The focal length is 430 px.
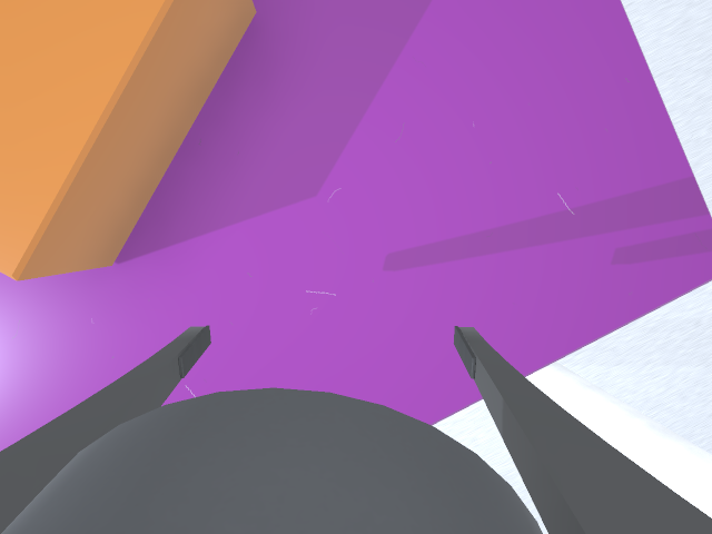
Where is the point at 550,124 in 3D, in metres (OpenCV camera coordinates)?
(0.092, -0.068, 0.206)

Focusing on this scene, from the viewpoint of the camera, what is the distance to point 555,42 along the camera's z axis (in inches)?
7.98

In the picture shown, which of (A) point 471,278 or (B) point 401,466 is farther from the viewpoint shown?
(A) point 471,278

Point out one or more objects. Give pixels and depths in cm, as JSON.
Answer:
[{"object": "block", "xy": [97, 118], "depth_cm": 13.6}]

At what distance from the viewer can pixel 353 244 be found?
206 mm

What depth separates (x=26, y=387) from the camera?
0.671 ft

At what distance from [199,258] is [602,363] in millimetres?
1136

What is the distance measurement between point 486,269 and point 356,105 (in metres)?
0.10

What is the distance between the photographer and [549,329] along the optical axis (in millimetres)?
214

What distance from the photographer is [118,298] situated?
0.20 meters

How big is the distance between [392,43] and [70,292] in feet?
0.62

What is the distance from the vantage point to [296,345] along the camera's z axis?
209 millimetres

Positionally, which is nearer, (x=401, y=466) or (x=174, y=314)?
(x=401, y=466)

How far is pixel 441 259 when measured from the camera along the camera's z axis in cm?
20.9

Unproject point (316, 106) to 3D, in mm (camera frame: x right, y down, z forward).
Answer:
(-18, -74, 200)

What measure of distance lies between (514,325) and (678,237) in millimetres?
91

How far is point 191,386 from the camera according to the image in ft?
0.68

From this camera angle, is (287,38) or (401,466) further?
(287,38)
